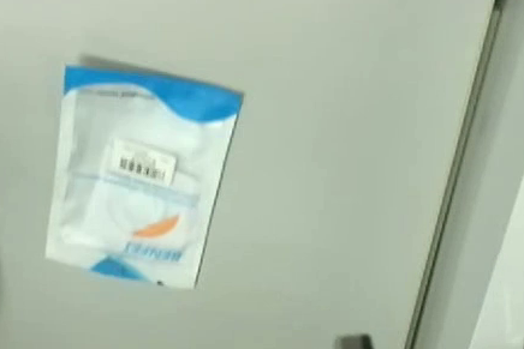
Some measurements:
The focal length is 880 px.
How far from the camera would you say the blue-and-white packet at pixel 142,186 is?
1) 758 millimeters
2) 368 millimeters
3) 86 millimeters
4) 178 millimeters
1
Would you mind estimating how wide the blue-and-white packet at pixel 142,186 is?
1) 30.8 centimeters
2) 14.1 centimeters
2
